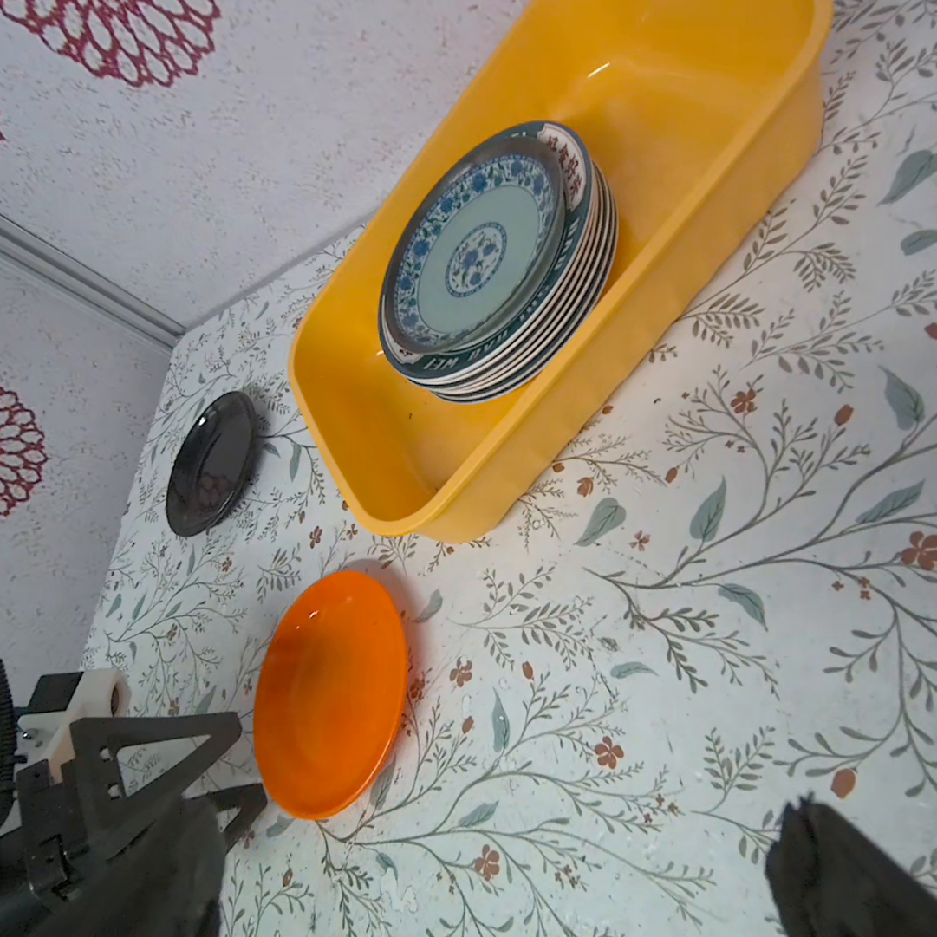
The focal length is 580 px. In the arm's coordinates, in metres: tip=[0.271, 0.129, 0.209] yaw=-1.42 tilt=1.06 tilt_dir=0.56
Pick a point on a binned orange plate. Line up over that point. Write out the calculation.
Binned orange plate: at (334, 669)
Spot straight below the gripper: (784, 819)
Offset right in the picture ≈ -0.283 m
Offset up in the picture ≈ 0.092 m
Picture right, in the arm's axes = (cos(yaw), sin(yaw)) = (cos(-1.42), sin(-1.42)) = (0.150, -0.989)
Picture up, in the arm's axes = (-sin(yaw), cos(yaw)) = (0.989, 0.150)
Move = offset right × picture right + offset up × picture up = -0.283 × (0.150, -0.989) + 0.092 × (0.989, 0.150) = (0.049, 0.294) m
Goal = tip + move = (0.271, 0.129) + (0.049, 0.294) = (0.320, 0.423) m
Distance to move = √(0.049² + 0.294²) = 0.298 m
Lined up before the move (within 0.02 m)? 0.298 ≥ 0.02, so no
